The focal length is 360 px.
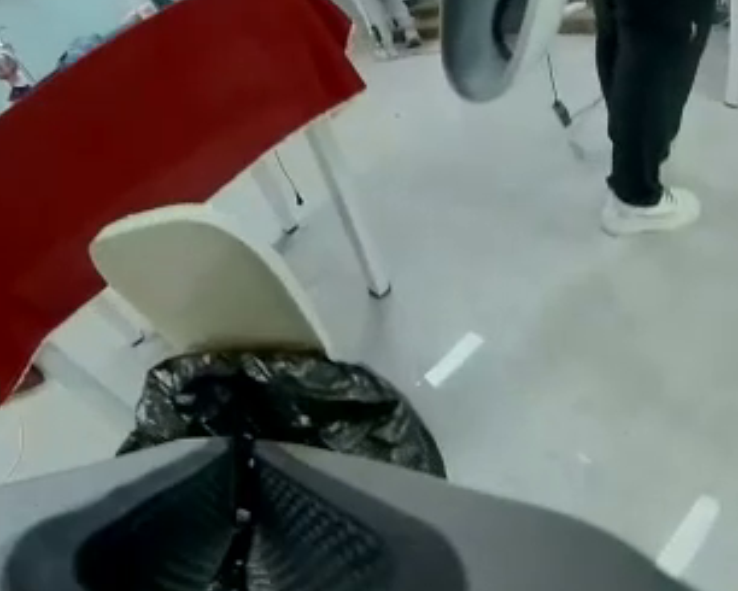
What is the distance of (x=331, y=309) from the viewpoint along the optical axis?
1.015m

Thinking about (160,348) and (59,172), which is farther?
(160,348)

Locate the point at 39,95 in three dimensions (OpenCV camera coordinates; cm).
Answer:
(-42.0, -27.6, 31.0)

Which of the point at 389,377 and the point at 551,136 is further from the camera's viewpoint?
the point at 551,136

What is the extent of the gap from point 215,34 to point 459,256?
804 mm

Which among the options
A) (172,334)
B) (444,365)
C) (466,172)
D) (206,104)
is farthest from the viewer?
(466,172)

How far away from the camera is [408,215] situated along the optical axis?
121.4 centimetres

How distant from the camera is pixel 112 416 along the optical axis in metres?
0.717

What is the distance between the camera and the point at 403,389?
80.9cm

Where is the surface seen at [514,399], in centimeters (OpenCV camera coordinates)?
(29.3, 20.1, 74.2)

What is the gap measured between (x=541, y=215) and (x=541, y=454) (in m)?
0.658

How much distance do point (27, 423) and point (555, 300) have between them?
1.799 metres

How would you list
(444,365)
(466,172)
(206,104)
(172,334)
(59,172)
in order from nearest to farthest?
(172,334), (59,172), (206,104), (444,365), (466,172)

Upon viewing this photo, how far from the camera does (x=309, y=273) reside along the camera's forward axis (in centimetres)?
114.2

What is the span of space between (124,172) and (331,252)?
79.0 cm

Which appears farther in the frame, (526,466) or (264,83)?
(526,466)

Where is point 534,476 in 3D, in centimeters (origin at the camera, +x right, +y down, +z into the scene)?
(30.5, 31.3, 63.8)

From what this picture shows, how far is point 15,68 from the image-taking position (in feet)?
1.428

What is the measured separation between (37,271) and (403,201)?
3.649 feet

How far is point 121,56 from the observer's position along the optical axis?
1.189 ft

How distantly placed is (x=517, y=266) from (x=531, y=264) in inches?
1.45

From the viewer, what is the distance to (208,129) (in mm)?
483

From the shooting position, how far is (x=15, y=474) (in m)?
0.831
